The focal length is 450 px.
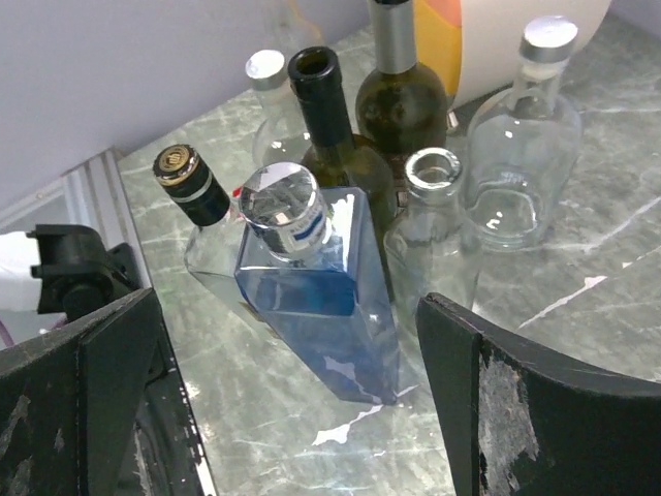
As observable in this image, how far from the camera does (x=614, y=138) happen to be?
0.53 m

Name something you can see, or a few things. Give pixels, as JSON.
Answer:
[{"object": "square blue glass bottle", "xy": [323, 295]}]

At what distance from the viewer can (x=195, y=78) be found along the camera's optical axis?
2.180ft

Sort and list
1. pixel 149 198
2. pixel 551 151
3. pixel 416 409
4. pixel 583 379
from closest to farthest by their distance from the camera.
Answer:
pixel 583 379 < pixel 551 151 < pixel 416 409 < pixel 149 198

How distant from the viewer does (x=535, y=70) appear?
1.041ft

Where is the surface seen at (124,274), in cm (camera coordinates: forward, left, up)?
(55.2, 26.2, -3.3)

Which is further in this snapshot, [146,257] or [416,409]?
[146,257]

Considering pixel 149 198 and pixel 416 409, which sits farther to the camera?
pixel 149 198

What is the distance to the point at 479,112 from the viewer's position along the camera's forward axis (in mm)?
396

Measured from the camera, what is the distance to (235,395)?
0.47 m

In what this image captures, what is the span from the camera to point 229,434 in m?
0.45

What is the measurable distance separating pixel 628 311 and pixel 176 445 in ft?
1.51

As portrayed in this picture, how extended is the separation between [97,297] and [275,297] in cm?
29.3

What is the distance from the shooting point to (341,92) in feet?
0.85

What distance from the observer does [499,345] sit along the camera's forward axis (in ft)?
0.31

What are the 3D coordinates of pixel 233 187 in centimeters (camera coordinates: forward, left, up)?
(60.2, 13.2, 8.2)

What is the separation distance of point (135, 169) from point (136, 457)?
407mm

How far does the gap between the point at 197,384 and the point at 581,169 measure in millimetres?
486
